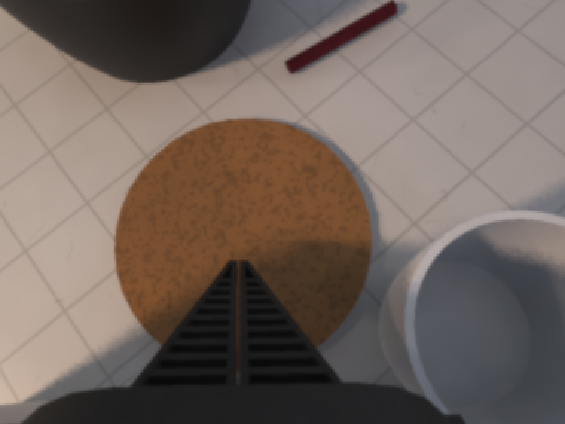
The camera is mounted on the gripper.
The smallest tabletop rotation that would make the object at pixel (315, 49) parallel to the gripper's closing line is 30°.
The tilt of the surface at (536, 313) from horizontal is 82°.
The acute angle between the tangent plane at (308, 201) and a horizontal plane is 0°.
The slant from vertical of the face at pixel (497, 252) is 6°.
